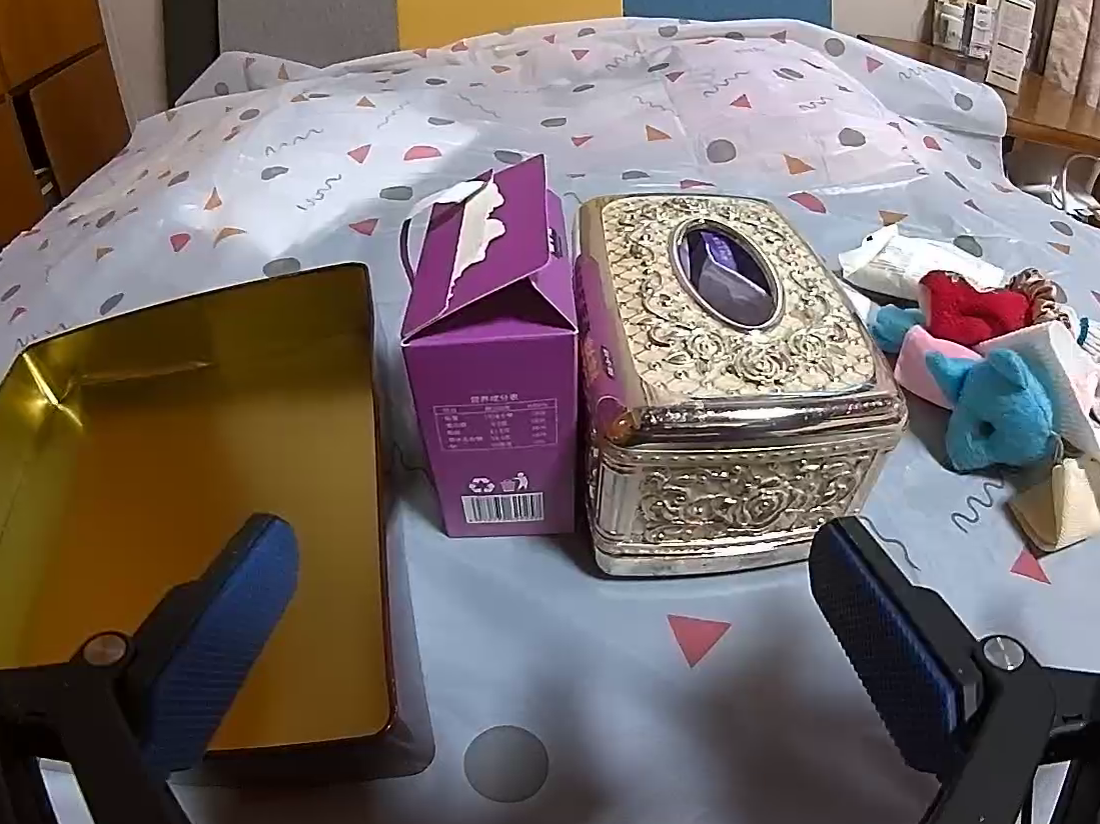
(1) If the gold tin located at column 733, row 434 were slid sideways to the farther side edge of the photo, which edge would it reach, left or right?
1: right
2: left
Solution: 2
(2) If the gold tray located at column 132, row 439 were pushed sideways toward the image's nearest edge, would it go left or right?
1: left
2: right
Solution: 1
